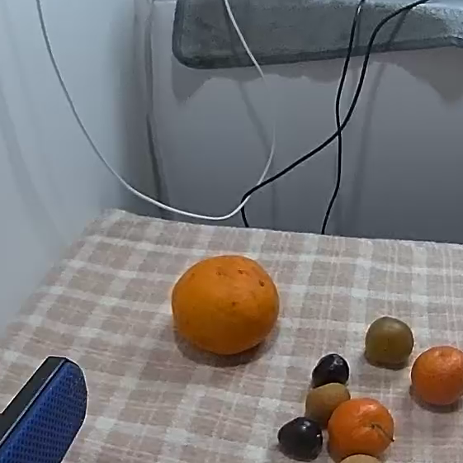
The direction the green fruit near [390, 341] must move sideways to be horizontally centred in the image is left.
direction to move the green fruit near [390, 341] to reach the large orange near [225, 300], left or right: left
